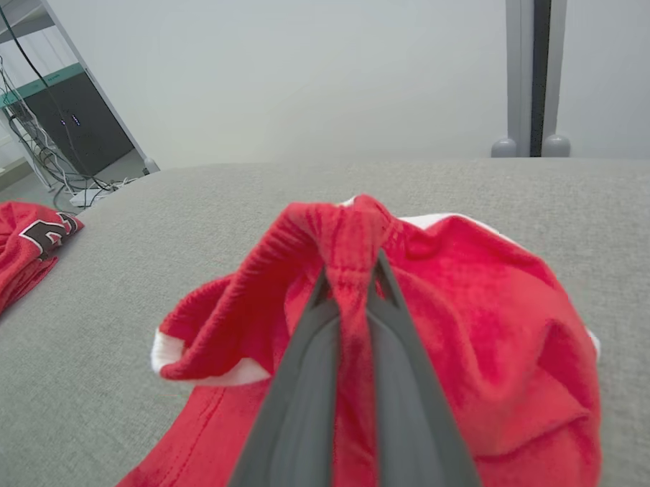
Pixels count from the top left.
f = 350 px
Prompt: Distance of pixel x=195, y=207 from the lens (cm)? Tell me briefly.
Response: Pixel x=195, y=207 has a depth from the camera of 40.7 cm.

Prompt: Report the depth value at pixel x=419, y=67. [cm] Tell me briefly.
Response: The camera is separated from pixel x=419, y=67 by 53.7 cm.

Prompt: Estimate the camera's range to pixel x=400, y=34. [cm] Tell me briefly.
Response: The distance between the lens and pixel x=400, y=34 is 52.1 cm.

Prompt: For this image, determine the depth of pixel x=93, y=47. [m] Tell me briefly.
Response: The depth of pixel x=93, y=47 is 0.878 m.

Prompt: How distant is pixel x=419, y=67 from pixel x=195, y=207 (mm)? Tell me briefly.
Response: Pixel x=195, y=207 and pixel x=419, y=67 are 397 mm apart.

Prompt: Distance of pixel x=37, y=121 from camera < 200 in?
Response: yes

